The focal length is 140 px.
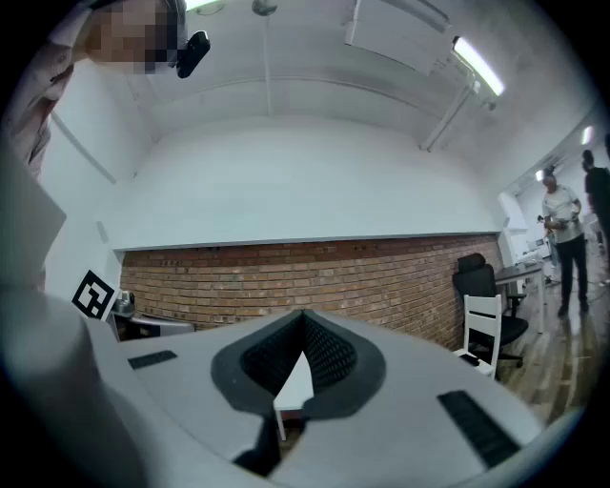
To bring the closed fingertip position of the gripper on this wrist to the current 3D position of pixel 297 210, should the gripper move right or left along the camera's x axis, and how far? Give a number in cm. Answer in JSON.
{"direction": "left", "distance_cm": 5.4}

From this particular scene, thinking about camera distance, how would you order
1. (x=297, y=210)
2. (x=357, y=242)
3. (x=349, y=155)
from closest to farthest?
(x=297, y=210), (x=357, y=242), (x=349, y=155)

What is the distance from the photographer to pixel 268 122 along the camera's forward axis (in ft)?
4.551

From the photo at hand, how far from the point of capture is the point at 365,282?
1.025 m

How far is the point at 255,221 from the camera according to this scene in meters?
0.962

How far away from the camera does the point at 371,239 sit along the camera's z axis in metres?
1.150

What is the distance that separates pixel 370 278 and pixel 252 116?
2247 mm

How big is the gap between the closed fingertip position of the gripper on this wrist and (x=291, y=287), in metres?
0.910

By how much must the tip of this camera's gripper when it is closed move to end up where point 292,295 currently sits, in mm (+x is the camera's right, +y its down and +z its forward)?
(-91, 319, 846)

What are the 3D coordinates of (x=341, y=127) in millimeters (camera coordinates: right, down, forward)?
(437, -1421, 1480)

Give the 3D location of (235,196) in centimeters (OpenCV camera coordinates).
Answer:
(-54.1, -34.7, 101.6)

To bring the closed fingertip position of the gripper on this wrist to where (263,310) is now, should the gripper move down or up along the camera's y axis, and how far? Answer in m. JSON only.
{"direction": "down", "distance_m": 0.410}

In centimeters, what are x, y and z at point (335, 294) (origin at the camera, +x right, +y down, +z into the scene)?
(20.4, 37.1, 98.0)

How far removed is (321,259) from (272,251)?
37.4 cm

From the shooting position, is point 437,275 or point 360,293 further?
point 437,275

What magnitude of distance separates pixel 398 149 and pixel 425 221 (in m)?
1.065

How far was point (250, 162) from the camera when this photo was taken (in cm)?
114.2

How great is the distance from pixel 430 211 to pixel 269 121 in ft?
6.704

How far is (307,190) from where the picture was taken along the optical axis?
3.564ft

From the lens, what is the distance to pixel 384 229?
3.390 feet

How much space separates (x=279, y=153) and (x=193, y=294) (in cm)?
139.2

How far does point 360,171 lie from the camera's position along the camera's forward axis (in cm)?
122.2

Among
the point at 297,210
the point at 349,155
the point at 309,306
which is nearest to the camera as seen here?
the point at 309,306

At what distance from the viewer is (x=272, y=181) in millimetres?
1087

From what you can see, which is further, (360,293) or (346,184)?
(346,184)

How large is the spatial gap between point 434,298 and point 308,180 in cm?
154.1

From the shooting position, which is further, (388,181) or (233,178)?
(388,181)
